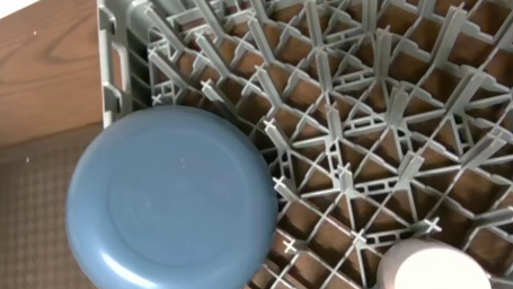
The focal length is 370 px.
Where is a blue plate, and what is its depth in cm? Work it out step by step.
Location: (173, 199)
Endpoints: (67, 211), (276, 211)
Span in the image = 276 - 67 = 209 px
Real span ≈ 17.9 cm
Distance from the camera = focal length · real span / span in the image = 370 · 17.9 / 209 = 31.7 cm
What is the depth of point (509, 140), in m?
0.309
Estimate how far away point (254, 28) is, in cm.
36.0
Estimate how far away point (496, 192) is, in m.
0.325
